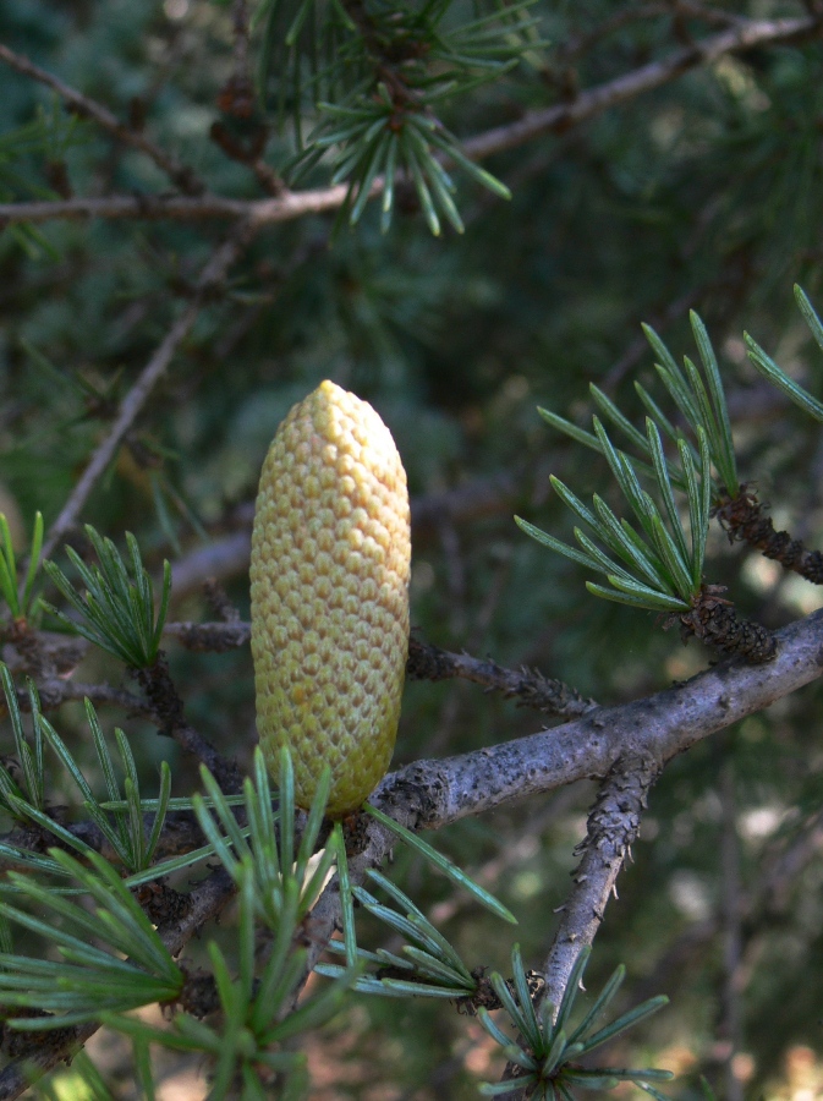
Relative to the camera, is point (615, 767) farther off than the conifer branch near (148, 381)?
no
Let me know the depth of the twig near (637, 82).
roughly 210 mm
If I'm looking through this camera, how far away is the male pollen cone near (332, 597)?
roughly 131 mm
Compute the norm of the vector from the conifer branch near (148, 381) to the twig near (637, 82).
roughly 84 mm
